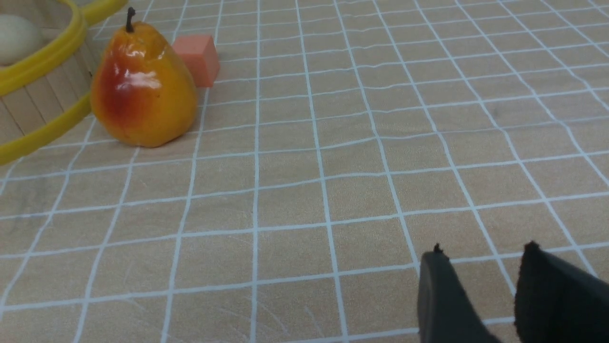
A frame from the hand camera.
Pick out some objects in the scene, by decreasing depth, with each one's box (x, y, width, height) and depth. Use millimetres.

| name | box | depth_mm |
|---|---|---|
| white egg | [0, 14, 45, 52] | 390 |
| yellow-rimmed basket | [0, 0, 128, 165] | 352 |
| yellow-orange pear | [90, 7, 107, 141] | 316 |

